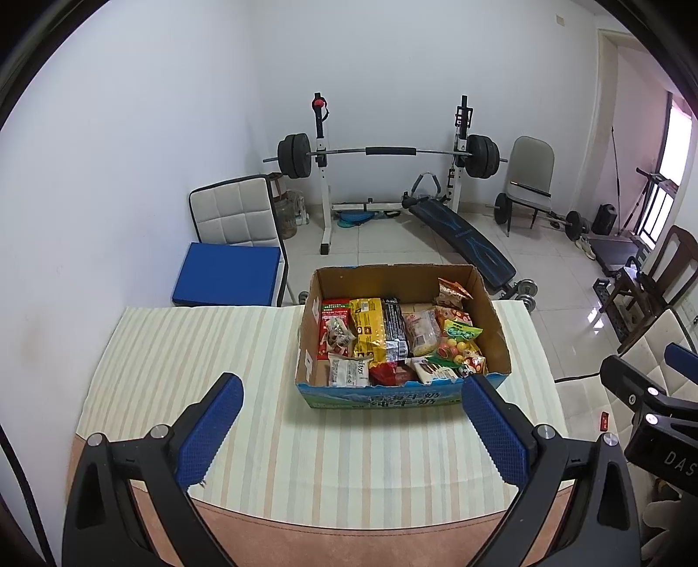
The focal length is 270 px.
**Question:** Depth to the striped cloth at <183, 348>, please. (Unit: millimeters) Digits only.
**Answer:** 542

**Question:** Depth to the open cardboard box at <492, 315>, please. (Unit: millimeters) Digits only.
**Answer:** 427

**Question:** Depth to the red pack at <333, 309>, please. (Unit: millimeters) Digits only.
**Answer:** 561

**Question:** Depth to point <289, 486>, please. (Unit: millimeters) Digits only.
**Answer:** 345

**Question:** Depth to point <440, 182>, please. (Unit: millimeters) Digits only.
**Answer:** 1942

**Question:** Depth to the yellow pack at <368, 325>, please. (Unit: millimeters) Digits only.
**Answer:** 505

